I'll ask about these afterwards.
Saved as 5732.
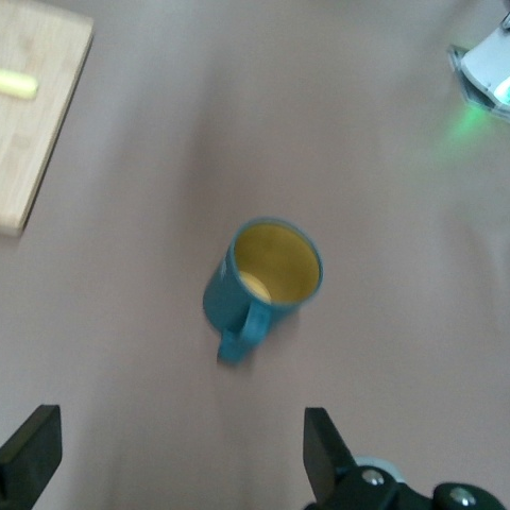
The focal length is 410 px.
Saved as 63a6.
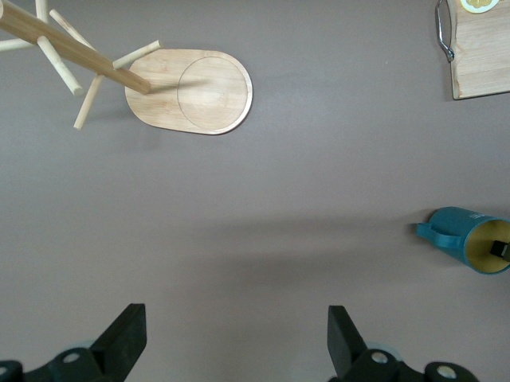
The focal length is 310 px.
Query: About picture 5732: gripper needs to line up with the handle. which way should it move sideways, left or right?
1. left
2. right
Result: 1. left
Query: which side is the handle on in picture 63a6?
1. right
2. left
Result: 1. right
